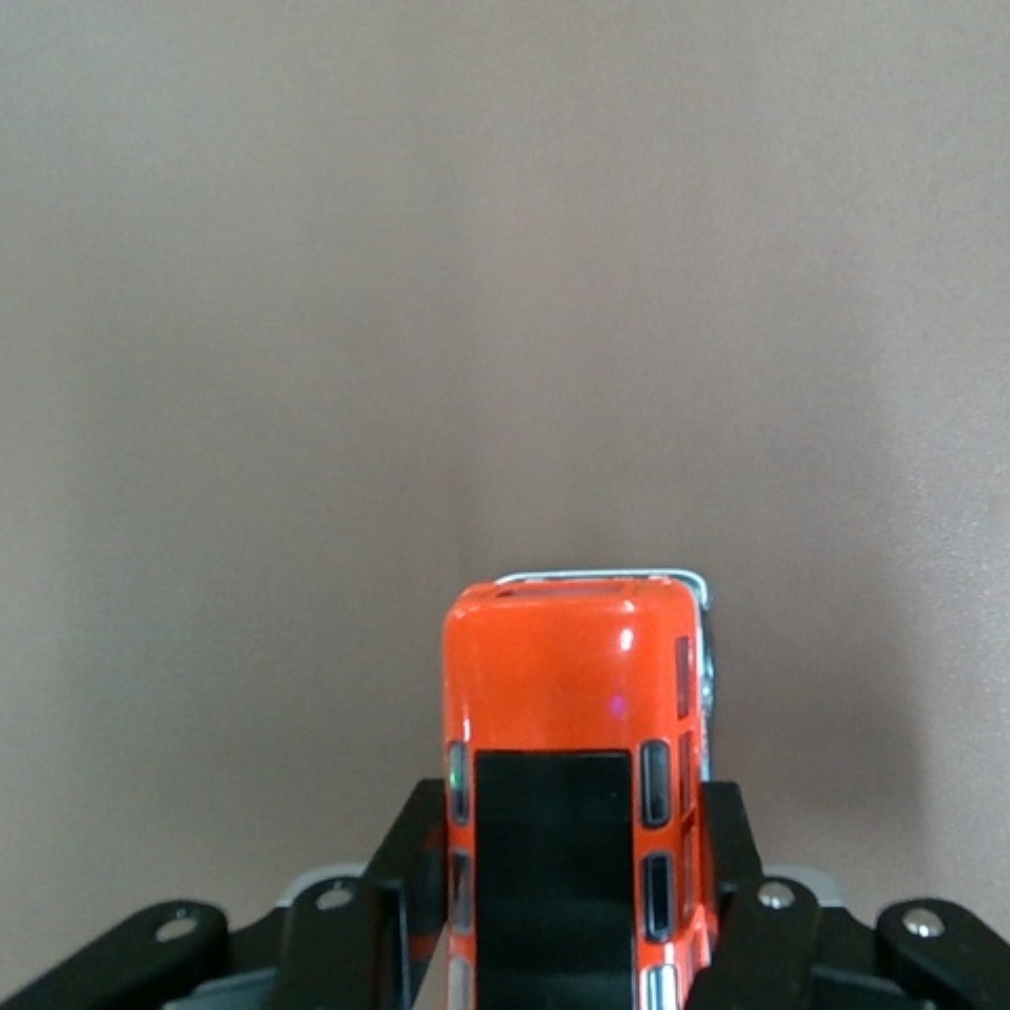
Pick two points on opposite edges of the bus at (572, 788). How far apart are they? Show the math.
Real span ≈ 4.2 cm
Endpoints: (447, 790), (697, 788)
Apparent span = sqrt((697 - 447)^2 + (790 - 788)^2) = 250 px
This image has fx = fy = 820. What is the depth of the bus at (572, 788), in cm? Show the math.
Depth = focal length * real span / apparent span = 820 * 4.2 / 250 = 13.8 cm
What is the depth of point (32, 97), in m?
0.25
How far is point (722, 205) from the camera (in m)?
0.19
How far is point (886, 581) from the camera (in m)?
0.18
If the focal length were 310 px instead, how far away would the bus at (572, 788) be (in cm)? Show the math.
Depth = focal length * real span / apparent span = 310 * 4.2 / 250 = 5.2 cm
